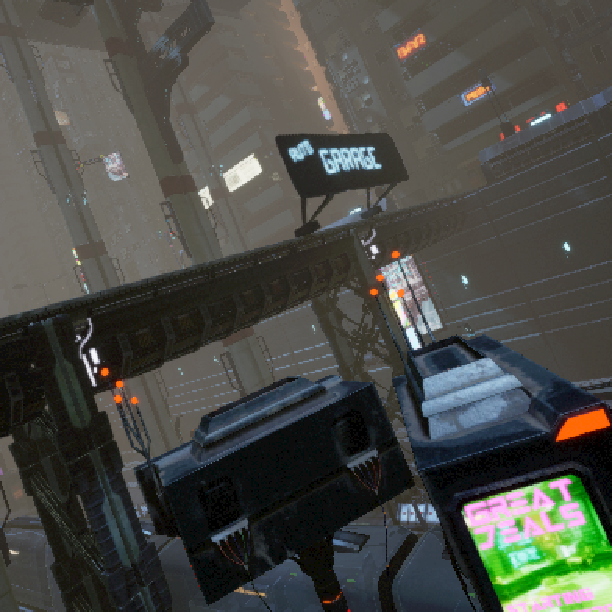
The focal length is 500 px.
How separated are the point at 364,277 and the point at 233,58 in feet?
138

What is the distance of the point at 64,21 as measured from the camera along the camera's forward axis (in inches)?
1311

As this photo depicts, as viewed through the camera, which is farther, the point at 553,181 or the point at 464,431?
the point at 553,181

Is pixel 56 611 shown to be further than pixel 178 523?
Yes

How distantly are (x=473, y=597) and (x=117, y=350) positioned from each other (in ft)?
48.3

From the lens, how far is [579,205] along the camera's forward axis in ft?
92.8

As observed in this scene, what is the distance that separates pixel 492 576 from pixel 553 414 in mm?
1054

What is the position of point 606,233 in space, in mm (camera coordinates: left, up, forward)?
(-15171, 3954, 28186)

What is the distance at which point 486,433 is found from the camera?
358cm

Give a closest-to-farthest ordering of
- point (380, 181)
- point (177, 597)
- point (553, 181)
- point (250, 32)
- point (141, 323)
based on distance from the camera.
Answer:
point (141, 323), point (177, 597), point (380, 181), point (553, 181), point (250, 32)

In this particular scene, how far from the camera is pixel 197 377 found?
163ft

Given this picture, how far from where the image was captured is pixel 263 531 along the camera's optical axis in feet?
17.8

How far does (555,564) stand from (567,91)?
40189 mm

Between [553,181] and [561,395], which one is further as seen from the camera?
[553,181]

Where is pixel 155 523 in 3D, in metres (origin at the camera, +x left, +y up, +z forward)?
(1.78, -2.49, 5.82)

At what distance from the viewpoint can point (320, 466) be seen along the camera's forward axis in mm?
5725

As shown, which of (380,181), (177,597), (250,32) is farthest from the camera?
(250,32)

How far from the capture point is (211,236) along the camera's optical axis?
28293 millimetres

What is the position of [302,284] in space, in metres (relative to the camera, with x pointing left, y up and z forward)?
(0.26, 0.80, 17.43)

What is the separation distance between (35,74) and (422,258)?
31177 millimetres

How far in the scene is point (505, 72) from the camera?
120 feet

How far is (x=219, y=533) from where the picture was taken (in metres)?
5.23

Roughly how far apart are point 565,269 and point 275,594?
24141 mm
